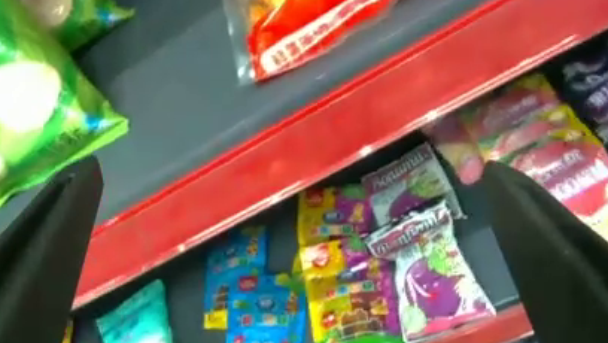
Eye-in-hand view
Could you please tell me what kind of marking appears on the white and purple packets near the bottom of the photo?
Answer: They have lettering near the top and a picture of something round and purple with green below it.
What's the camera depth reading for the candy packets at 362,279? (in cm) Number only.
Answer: 63
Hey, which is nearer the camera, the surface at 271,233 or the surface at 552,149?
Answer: surface at 552,149
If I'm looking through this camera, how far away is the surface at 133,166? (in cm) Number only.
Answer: 30
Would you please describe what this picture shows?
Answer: A tilted view of shelves with a red edge holding colourful packets, with dark gripper fingers visible at both sides.
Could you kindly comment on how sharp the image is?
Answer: The image is rather soft and blurry, so the small print is hard to read.
